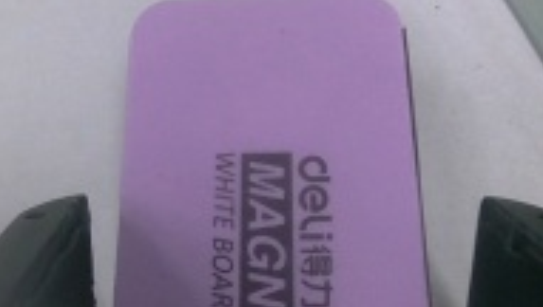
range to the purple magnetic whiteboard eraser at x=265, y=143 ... 10.7 cm
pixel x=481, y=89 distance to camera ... 14.2 cm
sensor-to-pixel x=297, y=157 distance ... 10.5 cm
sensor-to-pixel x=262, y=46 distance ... 11.4 cm
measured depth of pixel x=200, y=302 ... 9.6 cm
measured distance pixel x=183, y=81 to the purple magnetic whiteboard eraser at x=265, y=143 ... 1.9 cm
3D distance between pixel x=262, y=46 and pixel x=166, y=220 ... 3.6 cm
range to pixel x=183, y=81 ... 11.2 cm
